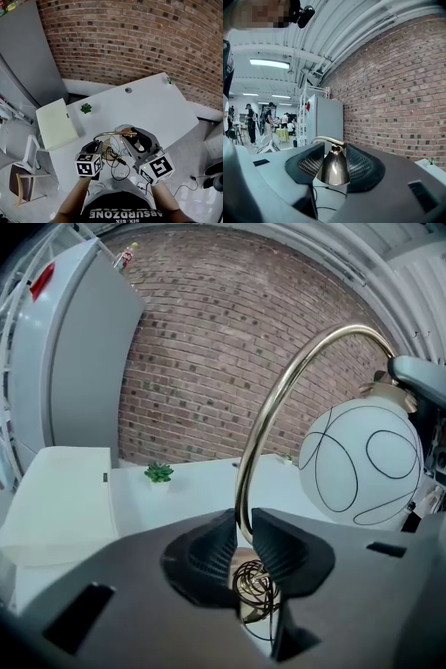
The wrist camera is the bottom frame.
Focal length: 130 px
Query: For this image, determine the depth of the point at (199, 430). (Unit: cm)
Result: The z-distance from the camera to the point at (199, 430) is 93.1 cm.
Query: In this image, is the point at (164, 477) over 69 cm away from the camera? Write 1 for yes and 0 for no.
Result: 0
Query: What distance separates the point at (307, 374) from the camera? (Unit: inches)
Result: In this image, the depth of the point at (307, 374) is roughly 30.1 in.
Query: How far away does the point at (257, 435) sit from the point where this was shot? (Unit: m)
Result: The estimated depth of the point at (257, 435) from the camera is 0.083 m.
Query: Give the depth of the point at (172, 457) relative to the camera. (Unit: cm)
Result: The camera sees the point at (172, 457) at a depth of 101.6 cm.
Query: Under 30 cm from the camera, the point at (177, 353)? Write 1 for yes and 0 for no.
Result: 0
